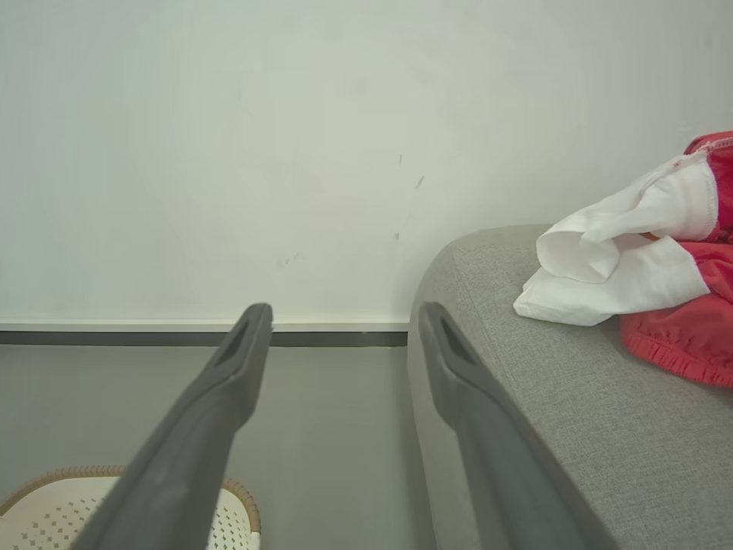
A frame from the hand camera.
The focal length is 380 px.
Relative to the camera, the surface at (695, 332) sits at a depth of 231 millimeters.
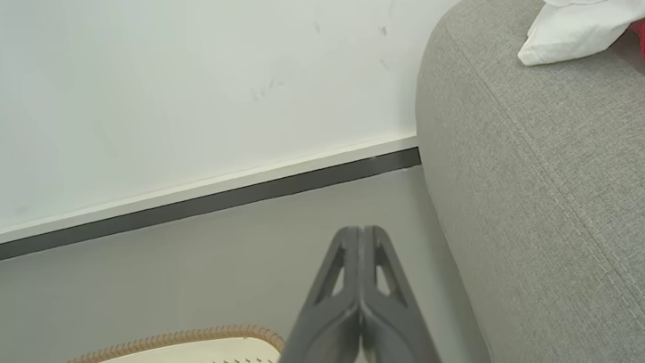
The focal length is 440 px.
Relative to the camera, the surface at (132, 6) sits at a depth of 623 millimeters.
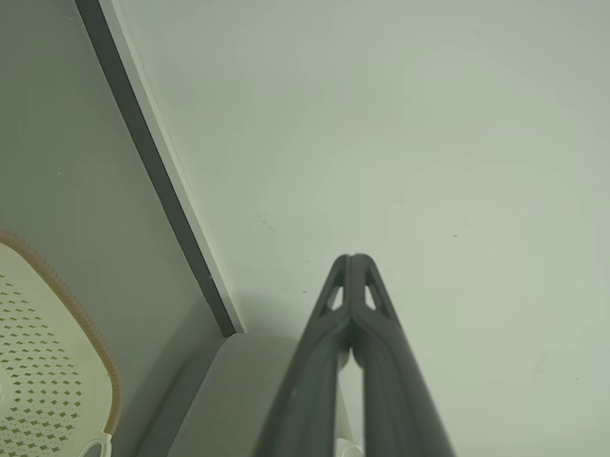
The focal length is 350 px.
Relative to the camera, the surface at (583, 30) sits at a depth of 476 millimeters.
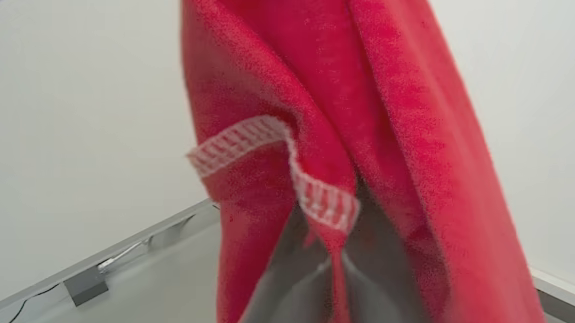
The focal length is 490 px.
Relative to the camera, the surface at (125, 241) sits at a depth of 861 millimeters.
